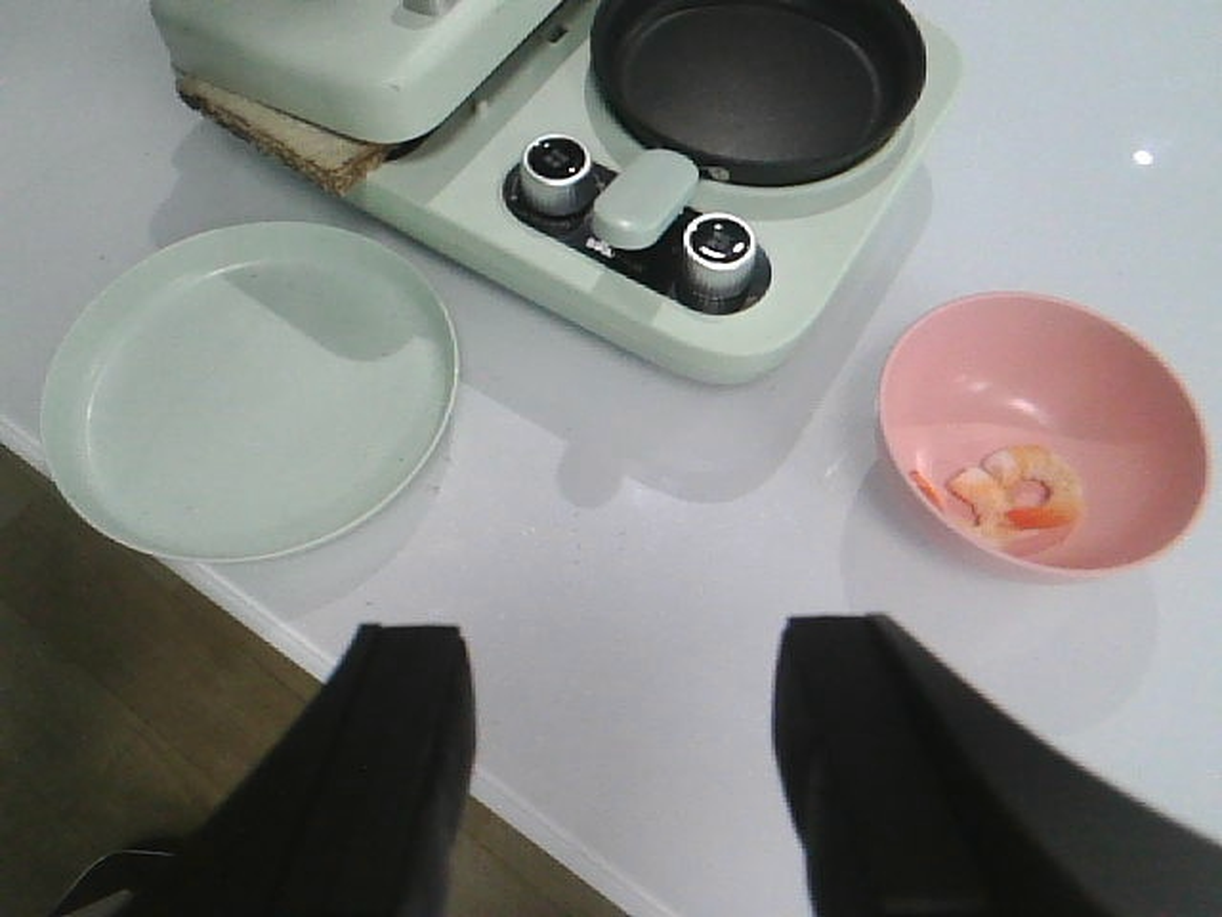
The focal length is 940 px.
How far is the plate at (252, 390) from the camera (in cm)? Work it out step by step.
Real span ≈ 18.0 cm
Opposite edges: (44, 392), (453, 392)
Apparent span = 453 − 44 = 409 px
Depth = focal length × real span / apparent span = 940 × 18.0 / 409 = 41.4 cm
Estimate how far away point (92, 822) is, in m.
1.052
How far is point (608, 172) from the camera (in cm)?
44.4
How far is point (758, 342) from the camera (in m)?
0.402
